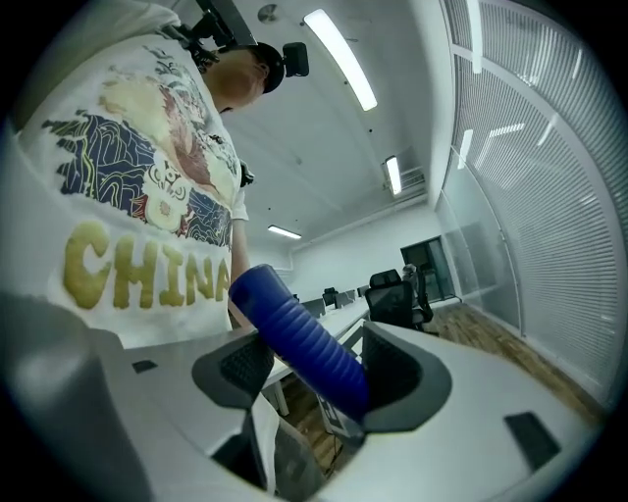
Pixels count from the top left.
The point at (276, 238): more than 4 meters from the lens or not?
yep

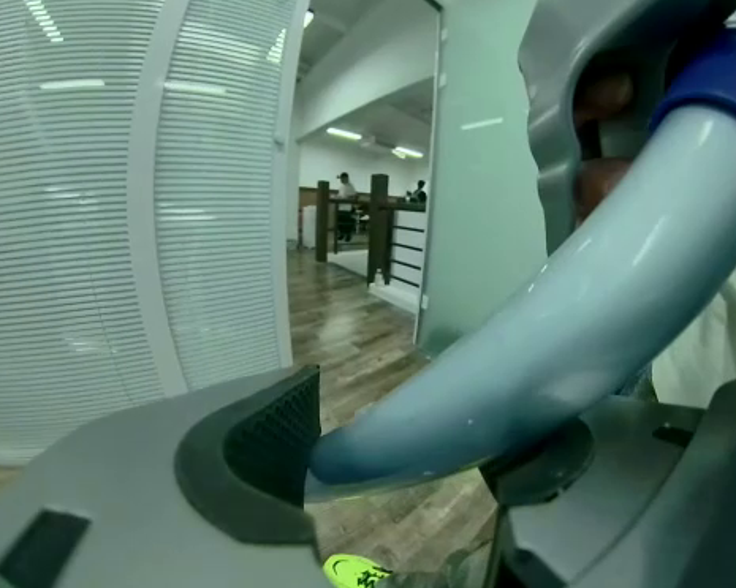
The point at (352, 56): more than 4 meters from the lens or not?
nope

